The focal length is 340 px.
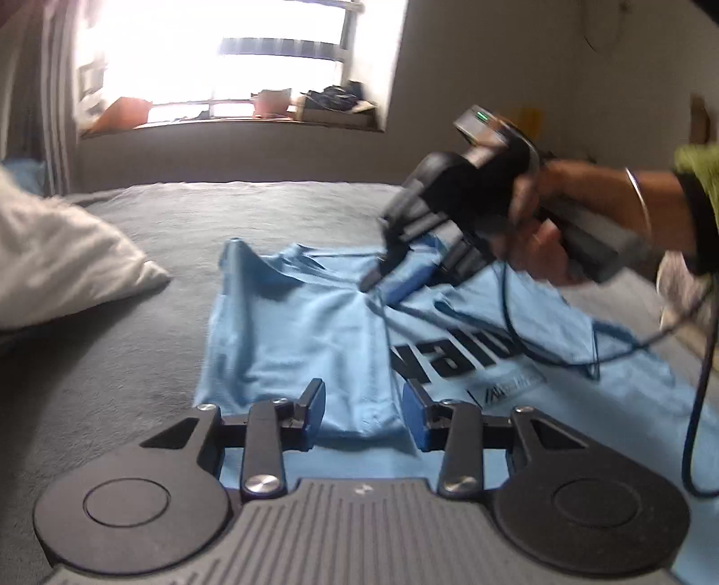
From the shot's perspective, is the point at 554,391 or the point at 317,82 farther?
the point at 317,82

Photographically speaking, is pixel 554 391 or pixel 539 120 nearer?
pixel 554 391

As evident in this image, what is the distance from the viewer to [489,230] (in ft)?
0.725

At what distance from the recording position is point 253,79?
160.9cm

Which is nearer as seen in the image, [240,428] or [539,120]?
[240,428]

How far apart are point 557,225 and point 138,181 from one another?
1535mm

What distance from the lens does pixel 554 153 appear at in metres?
1.511

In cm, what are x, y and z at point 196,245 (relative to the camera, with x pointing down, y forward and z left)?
(-7.7, 38.3, 21.3)

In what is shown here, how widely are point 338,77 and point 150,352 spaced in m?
2.160

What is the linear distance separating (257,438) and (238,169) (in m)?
1.439

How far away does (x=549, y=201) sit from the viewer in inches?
7.47

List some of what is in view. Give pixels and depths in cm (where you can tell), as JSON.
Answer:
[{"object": "cluttered window sill", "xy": [270, 108]}, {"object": "white folded cloth", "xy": [58, 265]}, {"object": "grey bedspread", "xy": [112, 360], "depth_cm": 19.6}, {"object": "light blue T-shirt", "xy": [305, 333], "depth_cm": 25.8}]

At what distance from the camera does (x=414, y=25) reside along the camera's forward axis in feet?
3.652

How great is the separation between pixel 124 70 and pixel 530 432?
240.8 centimetres

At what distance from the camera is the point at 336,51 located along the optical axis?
5.479ft

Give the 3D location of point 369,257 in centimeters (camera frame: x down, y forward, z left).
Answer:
(-6.0, 40.9, -0.6)

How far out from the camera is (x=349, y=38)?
1637mm

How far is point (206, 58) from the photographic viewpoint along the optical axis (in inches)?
56.58
